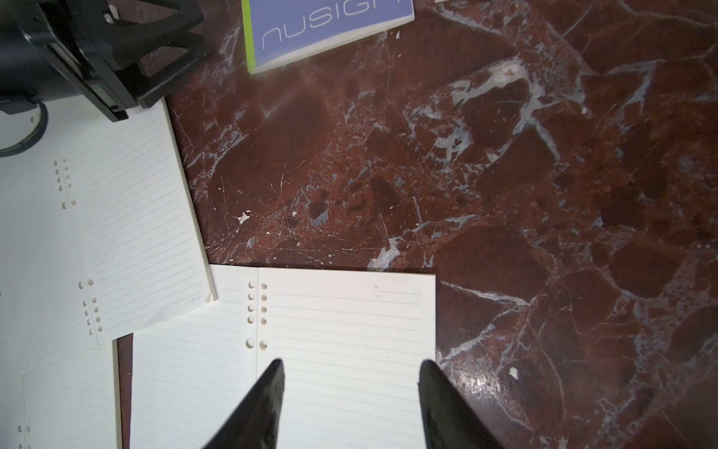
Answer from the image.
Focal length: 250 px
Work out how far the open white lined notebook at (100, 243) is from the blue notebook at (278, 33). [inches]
10.9 inches
